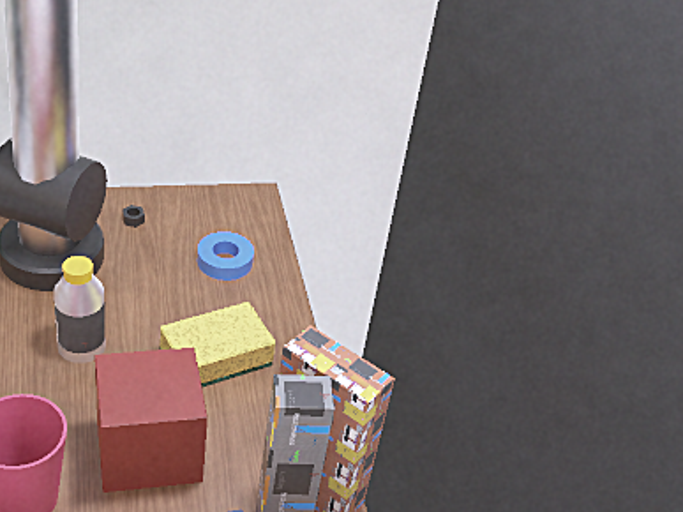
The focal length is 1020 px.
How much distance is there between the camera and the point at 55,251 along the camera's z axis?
1.144m

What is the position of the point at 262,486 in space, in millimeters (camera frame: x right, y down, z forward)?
(-72, 207, 909)

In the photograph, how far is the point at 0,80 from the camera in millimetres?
2742

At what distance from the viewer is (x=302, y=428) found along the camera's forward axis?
83.9cm

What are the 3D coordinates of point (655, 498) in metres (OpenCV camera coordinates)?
(0.248, 0.193, 0.821)

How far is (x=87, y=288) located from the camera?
1.025 metres

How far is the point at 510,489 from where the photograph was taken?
3.597 feet

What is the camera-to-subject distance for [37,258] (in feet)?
3.741

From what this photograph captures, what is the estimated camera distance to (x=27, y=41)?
3.214 feet

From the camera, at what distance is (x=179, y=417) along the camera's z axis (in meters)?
0.914

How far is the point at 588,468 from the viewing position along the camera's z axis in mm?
927
